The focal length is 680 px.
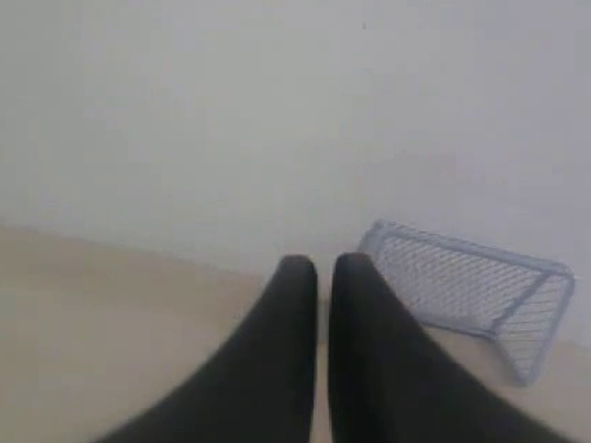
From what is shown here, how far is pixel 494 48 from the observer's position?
2.128 ft

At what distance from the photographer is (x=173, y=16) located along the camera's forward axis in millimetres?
621

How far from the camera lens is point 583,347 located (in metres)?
0.817

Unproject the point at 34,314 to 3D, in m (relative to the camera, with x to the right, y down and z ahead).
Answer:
(-0.207, 0.072, 0.569)

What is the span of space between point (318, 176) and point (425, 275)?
16.0cm

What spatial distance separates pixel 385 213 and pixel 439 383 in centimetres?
64.4

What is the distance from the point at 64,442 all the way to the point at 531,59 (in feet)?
1.701

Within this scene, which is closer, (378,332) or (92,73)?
(378,332)

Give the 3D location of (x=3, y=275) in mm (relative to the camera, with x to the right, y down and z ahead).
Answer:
(-249, 44, 612)

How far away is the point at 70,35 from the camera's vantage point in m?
0.622

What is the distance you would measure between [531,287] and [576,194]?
0.111m

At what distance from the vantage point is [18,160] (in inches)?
26.20

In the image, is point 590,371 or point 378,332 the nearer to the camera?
point 378,332

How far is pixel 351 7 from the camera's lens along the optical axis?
627mm

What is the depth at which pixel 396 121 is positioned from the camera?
67.4cm

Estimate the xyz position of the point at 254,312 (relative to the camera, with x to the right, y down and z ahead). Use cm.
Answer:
(-0.6, 1.2, 9.5)

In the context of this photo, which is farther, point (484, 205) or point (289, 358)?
point (484, 205)

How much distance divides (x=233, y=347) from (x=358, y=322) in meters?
0.017

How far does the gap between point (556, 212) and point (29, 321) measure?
1.716 ft

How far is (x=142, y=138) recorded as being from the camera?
66.4cm

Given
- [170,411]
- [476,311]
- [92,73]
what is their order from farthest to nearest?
[476,311]
[92,73]
[170,411]

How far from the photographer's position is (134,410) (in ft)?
1.627

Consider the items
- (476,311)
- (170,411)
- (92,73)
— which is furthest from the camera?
(476,311)
